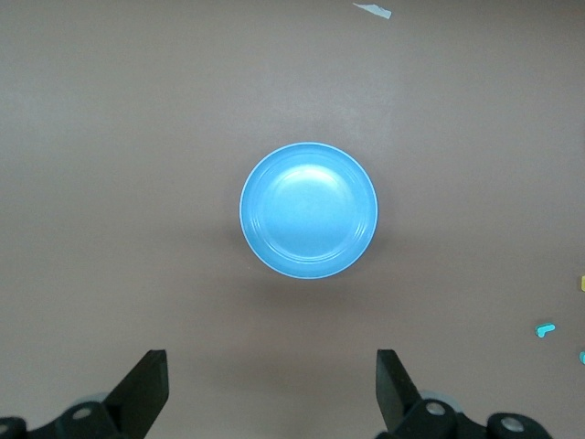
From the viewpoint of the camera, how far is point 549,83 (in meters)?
0.481

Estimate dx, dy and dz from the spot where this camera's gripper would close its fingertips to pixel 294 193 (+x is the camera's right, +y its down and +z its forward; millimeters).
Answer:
(9, -107, 362)

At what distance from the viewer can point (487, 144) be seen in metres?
0.500

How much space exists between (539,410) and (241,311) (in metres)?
0.498

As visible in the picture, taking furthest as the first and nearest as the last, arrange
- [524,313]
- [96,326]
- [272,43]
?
[96,326] → [524,313] → [272,43]

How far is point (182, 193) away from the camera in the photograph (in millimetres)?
541

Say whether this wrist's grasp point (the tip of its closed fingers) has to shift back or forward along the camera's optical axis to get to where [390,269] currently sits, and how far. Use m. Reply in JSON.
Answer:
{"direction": "forward", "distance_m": 0.373}

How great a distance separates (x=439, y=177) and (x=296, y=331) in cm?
31.9

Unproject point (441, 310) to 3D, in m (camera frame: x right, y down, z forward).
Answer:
(0.225, 0.134, 0.542)

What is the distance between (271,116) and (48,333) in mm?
520

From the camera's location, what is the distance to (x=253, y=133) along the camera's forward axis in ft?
1.708

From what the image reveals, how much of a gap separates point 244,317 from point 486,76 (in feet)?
1.646

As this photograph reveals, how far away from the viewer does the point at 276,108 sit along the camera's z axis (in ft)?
1.682

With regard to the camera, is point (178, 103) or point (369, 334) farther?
point (369, 334)

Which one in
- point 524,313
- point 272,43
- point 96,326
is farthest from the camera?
point 96,326

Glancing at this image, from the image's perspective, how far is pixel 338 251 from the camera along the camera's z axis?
52.9 cm

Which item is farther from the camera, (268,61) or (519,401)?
(519,401)

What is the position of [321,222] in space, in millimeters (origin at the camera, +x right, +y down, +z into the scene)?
(39, -1, 529)

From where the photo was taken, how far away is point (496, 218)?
0.514m

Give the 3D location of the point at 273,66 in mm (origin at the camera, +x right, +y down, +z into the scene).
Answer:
(-31, -224, 503)

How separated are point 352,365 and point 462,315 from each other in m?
0.187

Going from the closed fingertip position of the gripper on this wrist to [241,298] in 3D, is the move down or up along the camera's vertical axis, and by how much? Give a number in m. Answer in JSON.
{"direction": "down", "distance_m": 0.057}

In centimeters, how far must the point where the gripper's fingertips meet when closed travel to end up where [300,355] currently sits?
43.2

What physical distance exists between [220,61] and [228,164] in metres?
0.146

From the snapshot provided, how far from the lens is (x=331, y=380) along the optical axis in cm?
57.2

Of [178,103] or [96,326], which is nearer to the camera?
[178,103]

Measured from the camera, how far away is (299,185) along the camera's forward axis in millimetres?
524
